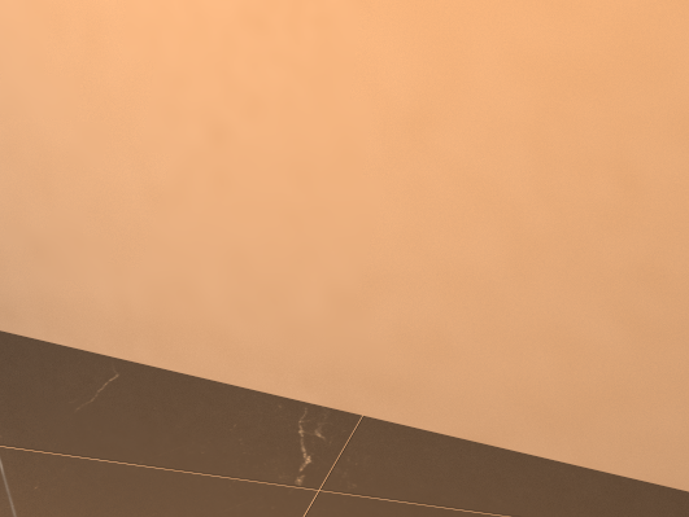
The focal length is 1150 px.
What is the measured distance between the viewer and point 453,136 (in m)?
2.54

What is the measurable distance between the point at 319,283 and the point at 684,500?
39.9 inches

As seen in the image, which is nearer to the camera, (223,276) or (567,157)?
(567,157)

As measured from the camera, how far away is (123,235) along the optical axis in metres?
3.19

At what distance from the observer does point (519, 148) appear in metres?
2.47

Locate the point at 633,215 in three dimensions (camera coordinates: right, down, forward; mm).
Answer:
(600, -88, 2404)

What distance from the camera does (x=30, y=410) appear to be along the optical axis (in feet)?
10.5

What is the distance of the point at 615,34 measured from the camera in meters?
2.27

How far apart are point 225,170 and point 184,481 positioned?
2.57ft

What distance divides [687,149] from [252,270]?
118cm

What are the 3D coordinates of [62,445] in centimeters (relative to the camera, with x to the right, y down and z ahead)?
(-74, 49, 301)

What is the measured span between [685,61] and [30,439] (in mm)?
1905

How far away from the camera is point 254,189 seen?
9.47 feet

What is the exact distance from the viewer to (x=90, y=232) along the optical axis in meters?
3.25

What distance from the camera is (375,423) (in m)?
2.98

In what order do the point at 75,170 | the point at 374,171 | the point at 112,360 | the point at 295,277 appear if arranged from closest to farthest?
the point at 374,171 < the point at 295,277 < the point at 75,170 < the point at 112,360

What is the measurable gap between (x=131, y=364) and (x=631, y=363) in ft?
4.96

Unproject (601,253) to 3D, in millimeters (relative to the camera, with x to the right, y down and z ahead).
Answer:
(549, -10, 2475)

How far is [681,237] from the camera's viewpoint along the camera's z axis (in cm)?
237

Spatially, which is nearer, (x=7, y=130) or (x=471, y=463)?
(x=471, y=463)

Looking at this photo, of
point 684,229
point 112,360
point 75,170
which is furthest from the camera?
point 112,360

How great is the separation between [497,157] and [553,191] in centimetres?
14

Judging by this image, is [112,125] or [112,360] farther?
[112,360]
